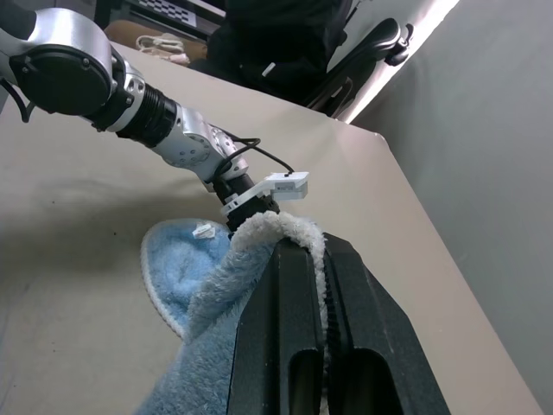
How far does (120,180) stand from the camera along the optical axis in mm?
416

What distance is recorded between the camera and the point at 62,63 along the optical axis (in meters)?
0.242

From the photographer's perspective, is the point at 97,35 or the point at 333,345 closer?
the point at 333,345

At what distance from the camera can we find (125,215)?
1.278ft

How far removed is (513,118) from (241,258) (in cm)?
94.6

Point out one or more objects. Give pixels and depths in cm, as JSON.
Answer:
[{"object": "towel", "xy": [186, 286], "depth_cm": 35.6}]

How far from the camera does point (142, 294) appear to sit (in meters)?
0.342

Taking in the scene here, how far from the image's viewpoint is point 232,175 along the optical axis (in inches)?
15.80

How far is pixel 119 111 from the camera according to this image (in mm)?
297

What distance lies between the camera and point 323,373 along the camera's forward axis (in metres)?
0.062

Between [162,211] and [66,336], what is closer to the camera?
[66,336]

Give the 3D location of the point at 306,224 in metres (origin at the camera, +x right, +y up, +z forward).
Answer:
(0.009, -0.004, 0.086)

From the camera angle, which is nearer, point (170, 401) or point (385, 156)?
point (170, 401)

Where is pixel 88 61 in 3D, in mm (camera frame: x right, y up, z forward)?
(-136, 107, 249)

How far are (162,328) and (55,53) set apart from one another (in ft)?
0.819

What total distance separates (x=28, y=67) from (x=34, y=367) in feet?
0.744

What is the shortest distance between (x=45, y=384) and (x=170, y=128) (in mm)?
241

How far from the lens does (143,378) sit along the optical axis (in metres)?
0.297
